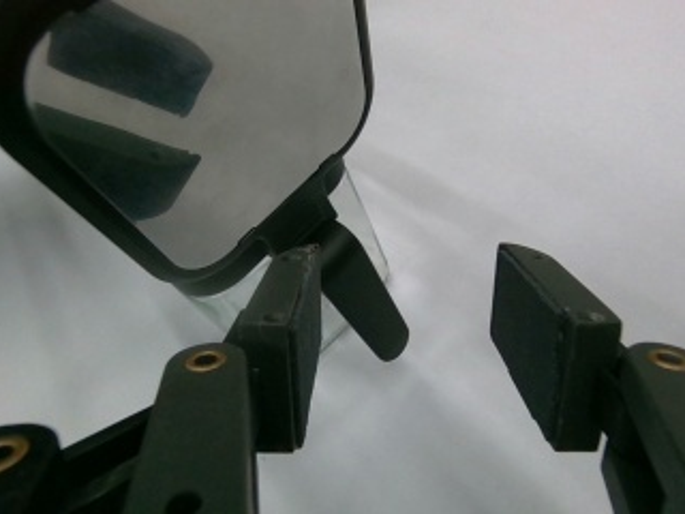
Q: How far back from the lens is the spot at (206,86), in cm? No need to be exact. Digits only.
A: 8
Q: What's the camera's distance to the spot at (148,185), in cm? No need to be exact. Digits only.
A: 9
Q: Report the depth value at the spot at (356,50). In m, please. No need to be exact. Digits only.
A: 0.11
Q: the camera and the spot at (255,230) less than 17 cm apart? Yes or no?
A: yes
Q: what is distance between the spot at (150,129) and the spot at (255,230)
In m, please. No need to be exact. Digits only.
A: 0.04
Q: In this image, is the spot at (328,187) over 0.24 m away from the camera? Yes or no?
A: no
